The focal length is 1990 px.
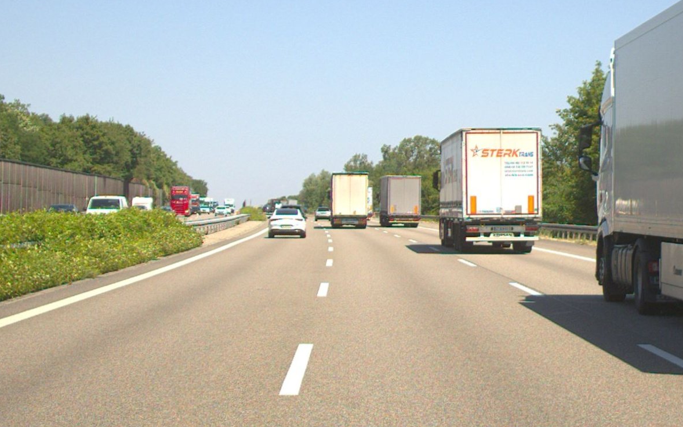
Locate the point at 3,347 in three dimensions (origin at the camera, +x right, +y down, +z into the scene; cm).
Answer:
(-365, 144, 2161)

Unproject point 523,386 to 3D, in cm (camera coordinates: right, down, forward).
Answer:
(154, 146, 1682)

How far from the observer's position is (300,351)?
2081 cm

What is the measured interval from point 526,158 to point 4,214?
25.4 metres

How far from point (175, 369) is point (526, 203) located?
1755 inches

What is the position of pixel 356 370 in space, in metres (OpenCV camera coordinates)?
(0.15, 1.47, 18.71)

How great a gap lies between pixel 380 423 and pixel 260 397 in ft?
6.65

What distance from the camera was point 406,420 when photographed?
14290 mm

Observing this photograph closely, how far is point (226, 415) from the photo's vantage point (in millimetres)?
14690

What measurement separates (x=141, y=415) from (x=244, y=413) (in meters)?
0.77

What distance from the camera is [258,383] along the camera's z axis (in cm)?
1734

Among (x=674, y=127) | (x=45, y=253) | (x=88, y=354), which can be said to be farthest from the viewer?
(x=45, y=253)

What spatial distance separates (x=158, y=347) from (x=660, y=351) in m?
5.41

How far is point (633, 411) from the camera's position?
14.9 m

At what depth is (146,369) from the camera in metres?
18.7

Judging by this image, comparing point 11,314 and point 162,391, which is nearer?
point 162,391

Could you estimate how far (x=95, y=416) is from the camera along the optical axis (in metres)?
14.6

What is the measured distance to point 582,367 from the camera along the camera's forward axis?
62.4ft

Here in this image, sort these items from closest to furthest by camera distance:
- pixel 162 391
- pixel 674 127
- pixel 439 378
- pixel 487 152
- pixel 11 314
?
1. pixel 162 391
2. pixel 439 378
3. pixel 674 127
4. pixel 11 314
5. pixel 487 152

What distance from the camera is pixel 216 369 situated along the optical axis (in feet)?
61.5

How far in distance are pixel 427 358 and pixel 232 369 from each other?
2198 mm

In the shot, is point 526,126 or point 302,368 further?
point 526,126

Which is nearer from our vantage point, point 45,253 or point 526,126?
point 45,253
